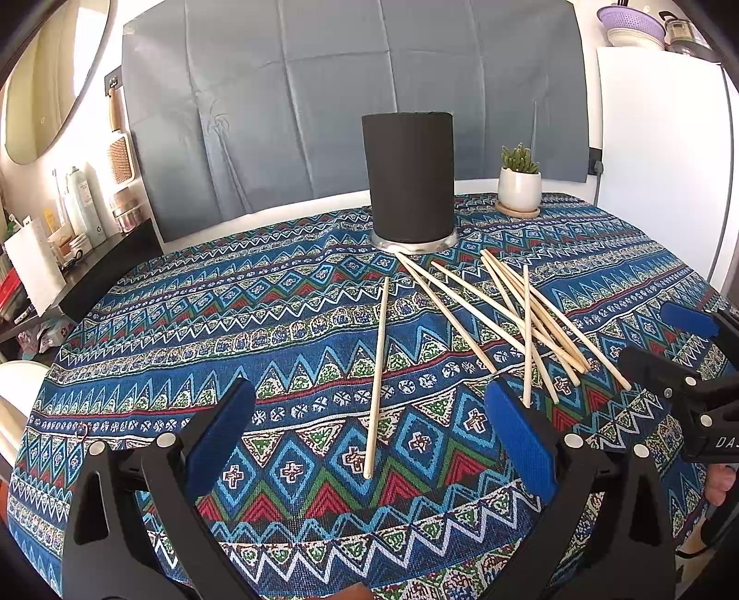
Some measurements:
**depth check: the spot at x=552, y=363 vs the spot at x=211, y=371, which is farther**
The spot at x=211, y=371.

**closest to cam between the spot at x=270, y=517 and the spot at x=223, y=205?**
The spot at x=270, y=517.

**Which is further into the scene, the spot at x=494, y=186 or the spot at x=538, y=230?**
The spot at x=494, y=186.

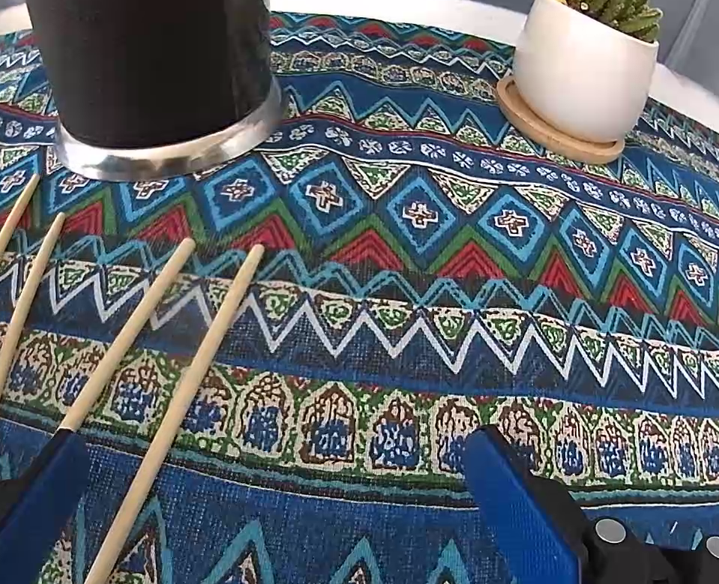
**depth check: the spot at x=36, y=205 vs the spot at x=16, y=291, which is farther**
The spot at x=36, y=205.

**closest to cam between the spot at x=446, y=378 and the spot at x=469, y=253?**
The spot at x=446, y=378.

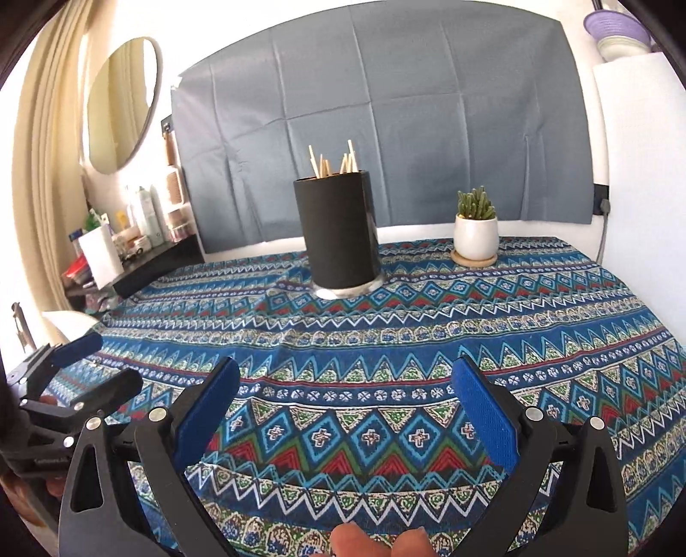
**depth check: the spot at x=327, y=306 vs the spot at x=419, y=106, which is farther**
The spot at x=419, y=106.

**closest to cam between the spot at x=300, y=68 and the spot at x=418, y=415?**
The spot at x=418, y=415.

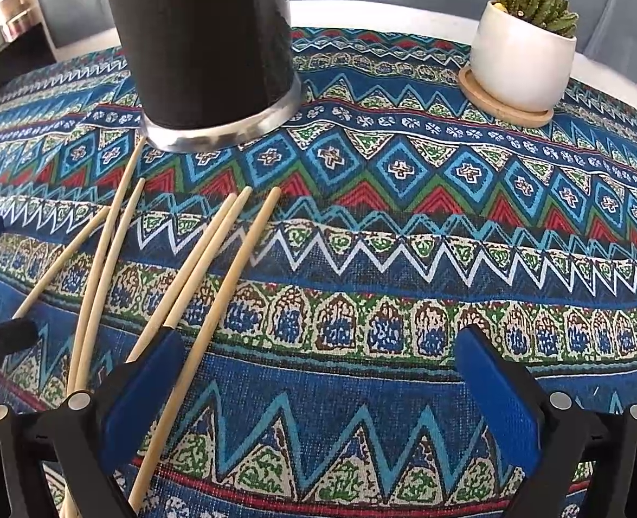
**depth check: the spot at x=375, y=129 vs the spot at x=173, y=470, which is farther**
The spot at x=375, y=129.

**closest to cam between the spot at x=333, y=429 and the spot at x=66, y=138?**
The spot at x=333, y=429.

